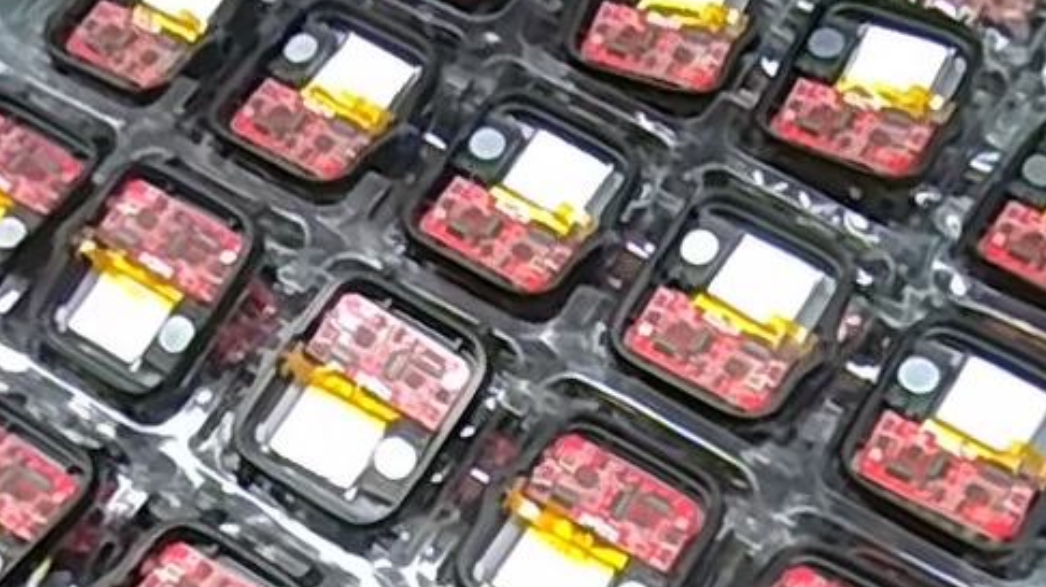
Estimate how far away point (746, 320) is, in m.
0.244
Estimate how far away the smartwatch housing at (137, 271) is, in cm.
25.2
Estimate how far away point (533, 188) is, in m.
0.256
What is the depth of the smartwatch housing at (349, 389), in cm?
23.7
